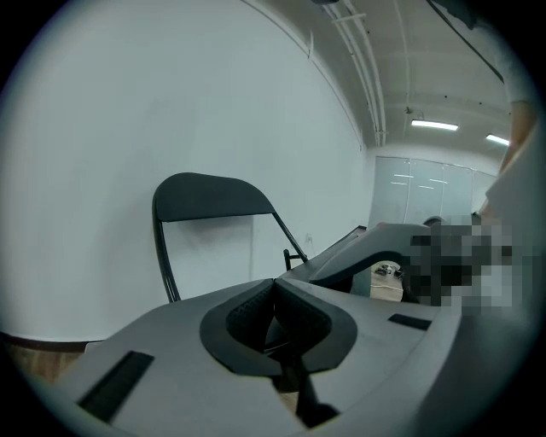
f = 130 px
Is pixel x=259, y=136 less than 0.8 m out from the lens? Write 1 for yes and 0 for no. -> 1
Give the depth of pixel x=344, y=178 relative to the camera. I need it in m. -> 1.641 m
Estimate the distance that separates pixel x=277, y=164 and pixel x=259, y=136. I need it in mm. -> 193 mm
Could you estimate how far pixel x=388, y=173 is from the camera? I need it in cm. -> 293.3 cm
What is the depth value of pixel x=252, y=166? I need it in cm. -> 62.0 cm
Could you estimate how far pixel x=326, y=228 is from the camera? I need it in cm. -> 144.0 cm
